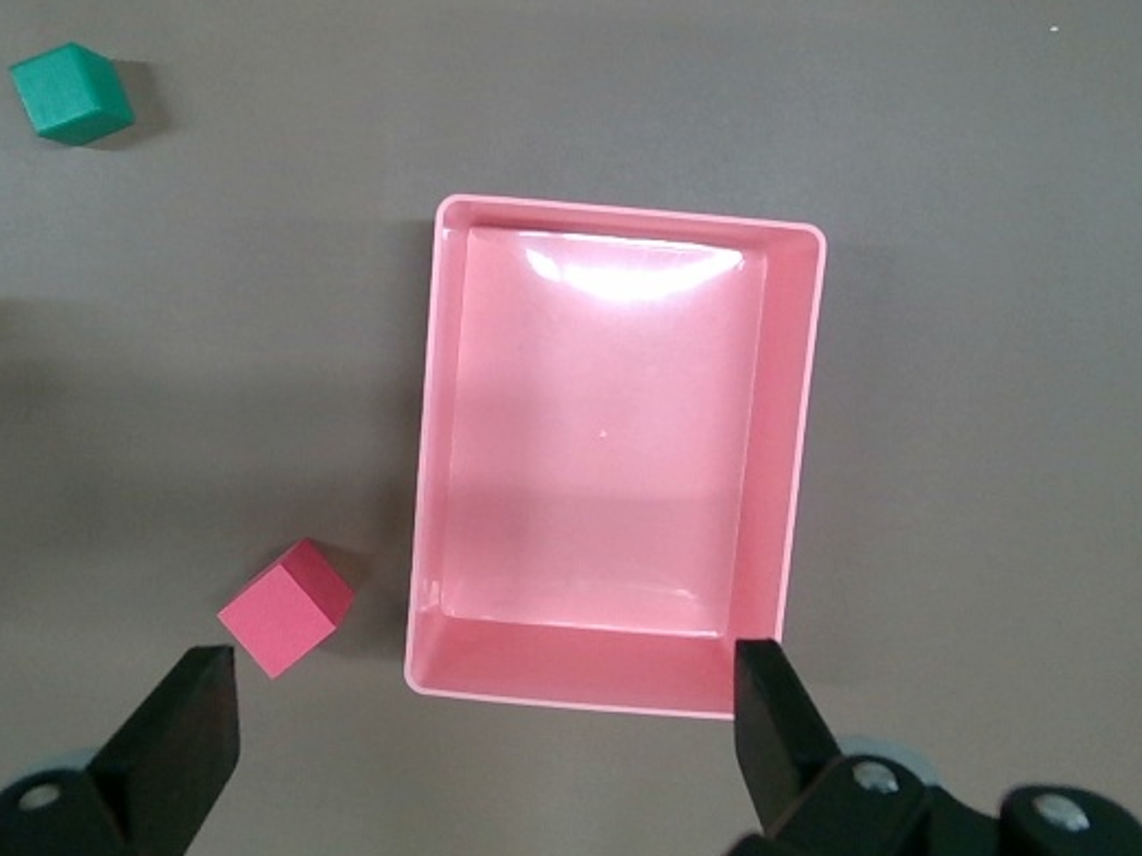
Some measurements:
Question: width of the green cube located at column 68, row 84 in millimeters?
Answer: 63

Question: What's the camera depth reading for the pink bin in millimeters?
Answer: 618

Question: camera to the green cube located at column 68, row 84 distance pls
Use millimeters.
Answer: 561

